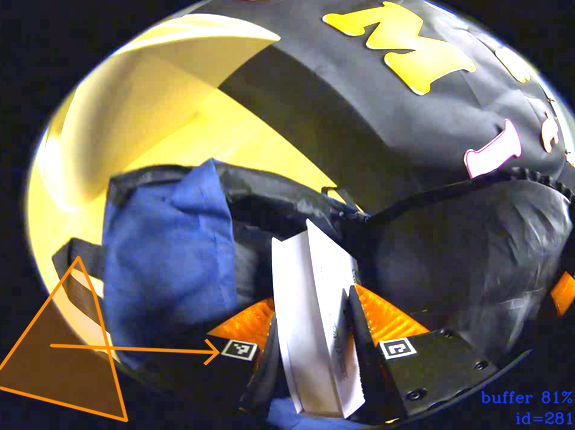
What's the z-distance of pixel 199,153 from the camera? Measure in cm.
23.7
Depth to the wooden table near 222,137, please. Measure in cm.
28.4
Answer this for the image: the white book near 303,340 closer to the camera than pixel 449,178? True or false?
true
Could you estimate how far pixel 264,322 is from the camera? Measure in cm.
9.3
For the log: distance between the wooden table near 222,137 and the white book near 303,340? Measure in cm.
32.5
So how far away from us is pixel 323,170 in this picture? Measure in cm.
45.8
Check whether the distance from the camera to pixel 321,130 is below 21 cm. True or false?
false
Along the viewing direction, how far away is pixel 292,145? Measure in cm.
42.4
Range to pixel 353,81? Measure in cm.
29.0
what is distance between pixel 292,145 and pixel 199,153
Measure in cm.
24.8
